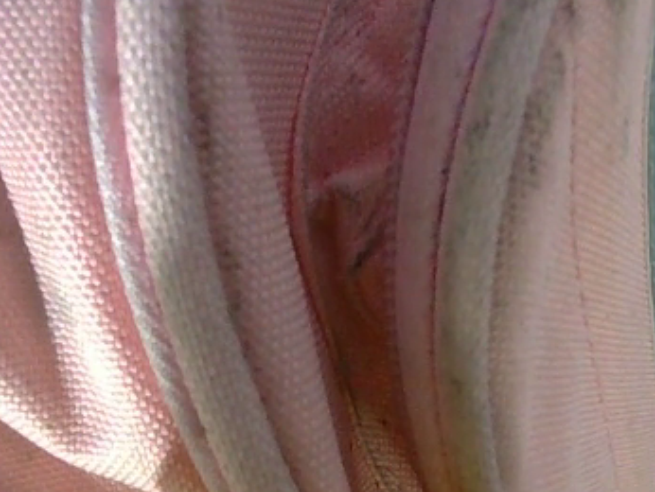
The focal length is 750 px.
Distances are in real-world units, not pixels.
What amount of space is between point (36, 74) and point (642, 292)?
7.8 cm

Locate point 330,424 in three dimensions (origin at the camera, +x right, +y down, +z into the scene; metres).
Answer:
(0.000, 0.017, 0.070)

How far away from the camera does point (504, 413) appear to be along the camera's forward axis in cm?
7.8

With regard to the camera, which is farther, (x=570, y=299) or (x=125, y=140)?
(x=570, y=299)

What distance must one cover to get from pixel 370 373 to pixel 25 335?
0.036m

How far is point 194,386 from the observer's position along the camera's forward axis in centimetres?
6.3

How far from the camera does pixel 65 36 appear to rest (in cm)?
6.4

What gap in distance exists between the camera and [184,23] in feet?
0.201

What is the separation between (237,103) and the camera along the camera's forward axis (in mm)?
64

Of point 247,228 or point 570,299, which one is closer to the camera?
point 247,228

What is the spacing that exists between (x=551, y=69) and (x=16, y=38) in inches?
1.94

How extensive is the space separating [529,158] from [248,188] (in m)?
0.027

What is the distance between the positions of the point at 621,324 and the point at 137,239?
0.216ft

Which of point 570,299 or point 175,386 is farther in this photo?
point 570,299

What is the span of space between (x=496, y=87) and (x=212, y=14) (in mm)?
26

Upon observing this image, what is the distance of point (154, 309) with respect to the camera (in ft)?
0.208

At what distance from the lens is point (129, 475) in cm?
7.2

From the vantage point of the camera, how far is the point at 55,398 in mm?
73

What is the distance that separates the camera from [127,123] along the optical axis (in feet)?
0.201

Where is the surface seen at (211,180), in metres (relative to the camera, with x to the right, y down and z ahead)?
(-0.010, -0.005, 0.063)

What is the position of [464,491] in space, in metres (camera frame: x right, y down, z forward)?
(0.015, 0.027, 0.079)
